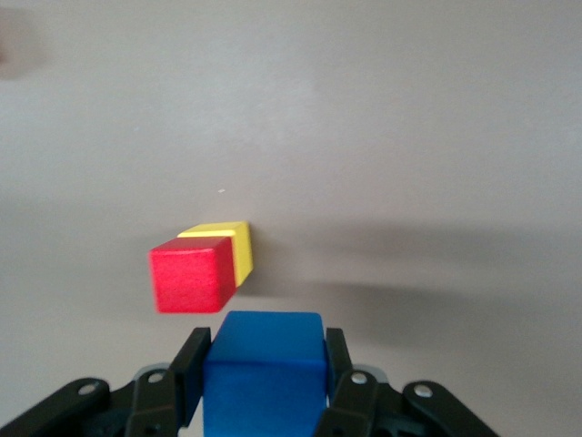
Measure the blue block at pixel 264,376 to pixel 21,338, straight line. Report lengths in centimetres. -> Approx. 40.0cm.
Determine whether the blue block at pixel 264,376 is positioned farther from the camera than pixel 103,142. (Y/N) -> N.
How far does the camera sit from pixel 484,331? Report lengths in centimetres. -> Approx. 32.9cm.
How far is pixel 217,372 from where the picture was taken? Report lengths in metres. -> Approx. 0.133m.
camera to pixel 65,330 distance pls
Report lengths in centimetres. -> Approx. 38.4cm.
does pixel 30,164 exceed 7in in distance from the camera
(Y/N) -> Y.
